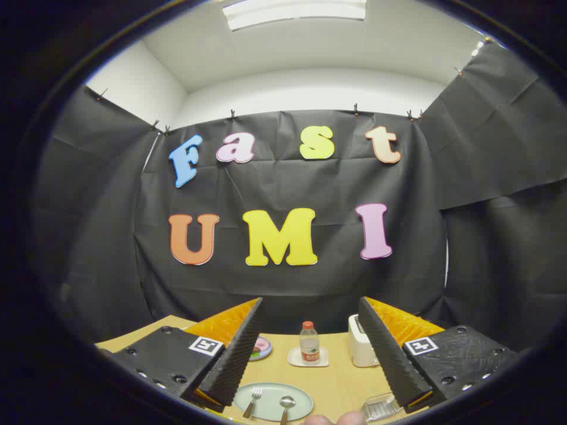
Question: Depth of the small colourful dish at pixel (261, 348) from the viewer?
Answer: The small colourful dish at pixel (261, 348) sits about 0.541 m away.

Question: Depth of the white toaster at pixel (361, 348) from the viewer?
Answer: The white toaster at pixel (361, 348) sits about 0.358 m away.

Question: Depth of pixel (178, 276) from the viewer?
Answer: Pixel (178, 276) sits about 0.873 m away.

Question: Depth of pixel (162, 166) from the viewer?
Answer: Pixel (162, 166) sits about 1.036 m away.

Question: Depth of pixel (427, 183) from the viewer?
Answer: Pixel (427, 183) sits about 0.752 m away.

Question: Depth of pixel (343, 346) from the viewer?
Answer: Pixel (343, 346) sits about 0.516 m away.

